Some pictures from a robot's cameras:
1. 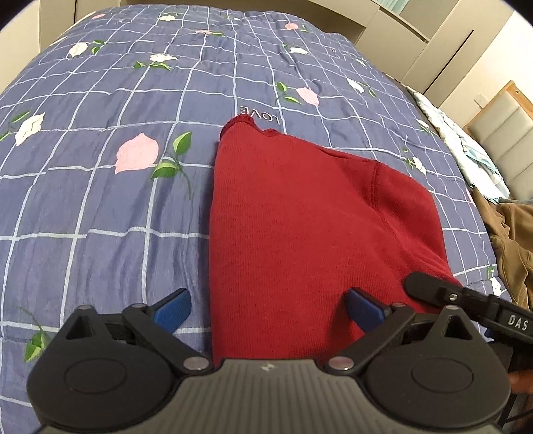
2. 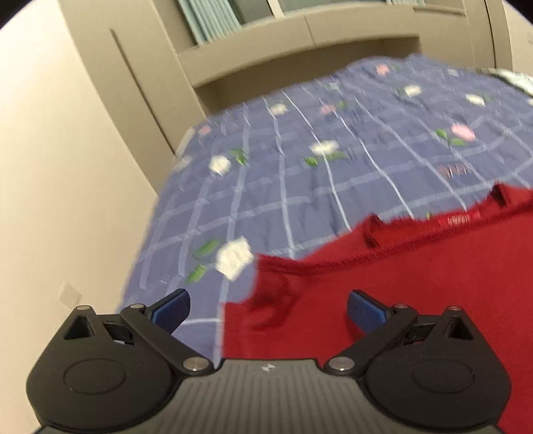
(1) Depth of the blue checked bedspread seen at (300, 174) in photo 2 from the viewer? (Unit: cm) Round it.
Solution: 34 cm
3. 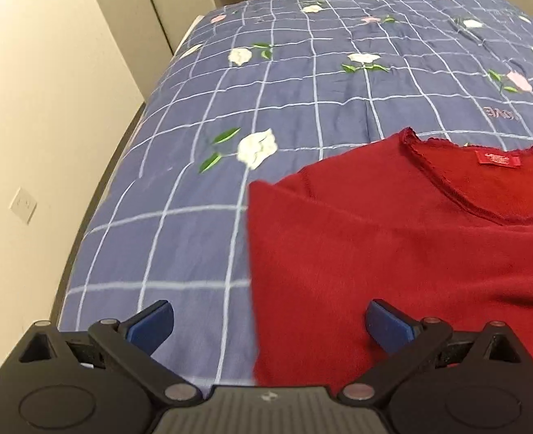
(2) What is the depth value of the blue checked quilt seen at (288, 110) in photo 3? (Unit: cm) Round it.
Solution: 32 cm
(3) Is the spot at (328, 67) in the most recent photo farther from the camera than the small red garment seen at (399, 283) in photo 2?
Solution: yes
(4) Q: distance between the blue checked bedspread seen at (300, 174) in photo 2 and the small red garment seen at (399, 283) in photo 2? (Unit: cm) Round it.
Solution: 22 cm
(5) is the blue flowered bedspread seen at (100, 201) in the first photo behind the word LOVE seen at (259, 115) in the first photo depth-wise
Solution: no
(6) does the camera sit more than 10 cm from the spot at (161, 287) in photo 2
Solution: yes
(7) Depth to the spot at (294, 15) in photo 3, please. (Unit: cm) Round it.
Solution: 54 cm
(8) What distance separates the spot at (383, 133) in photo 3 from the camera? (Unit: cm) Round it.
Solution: 27 cm
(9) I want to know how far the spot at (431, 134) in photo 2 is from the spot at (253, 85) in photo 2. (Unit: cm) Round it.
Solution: 126 cm
